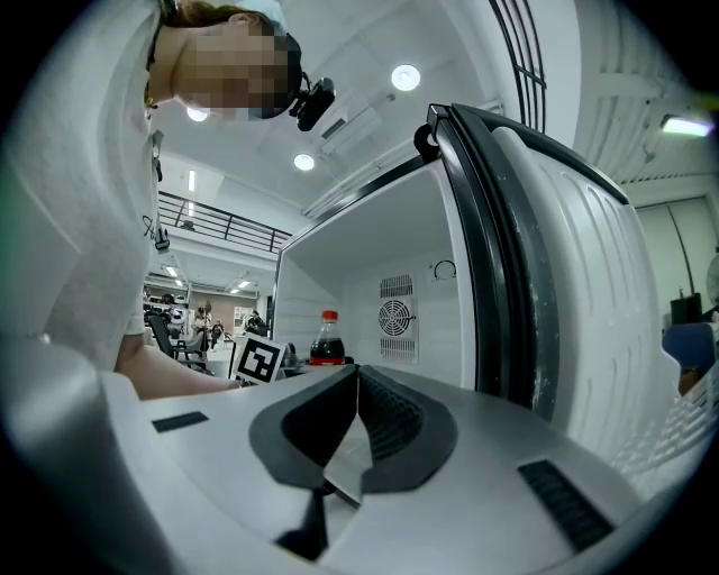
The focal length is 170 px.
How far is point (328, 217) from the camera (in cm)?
26.5
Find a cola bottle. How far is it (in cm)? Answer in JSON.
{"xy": [328, 341], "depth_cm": 27.6}
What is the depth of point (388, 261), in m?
0.409
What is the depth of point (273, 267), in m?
4.200
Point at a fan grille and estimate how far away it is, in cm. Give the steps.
Pixel: (396, 318)
Opposite edges: (384, 303), (404, 332)
Size in the image = sqrt((404 - 384)**2 + (332 - 303)**2) = 35 px
True size ~ 8.2 cm
Depth = focal length * true size / size in the image = 170 * 8.2 / 35 = 39.8 cm
